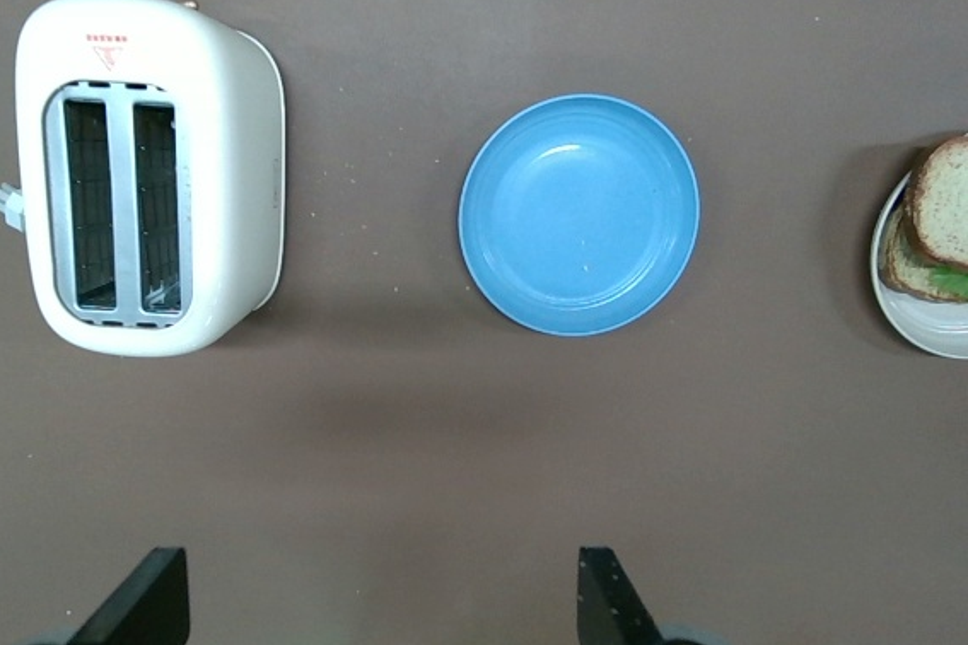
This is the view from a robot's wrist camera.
Is the width of the blue plate @ (579, 202) shorter than 40 cm?
(A) Yes
(B) No
Answer: (A) Yes
Using the blue plate @ (579, 202) as the anchor, say whether the sandwich is right or left of it in the image.
(A) right
(B) left
Answer: (A) right
Horizontally speaking, does the white toaster need to move left or right to be in the middle of the image?
(A) left
(B) right
Answer: (B) right
Which direction in the image, down or up, should the white toaster be moved toward the sandwich?
(A) down
(B) up
Answer: (A) down
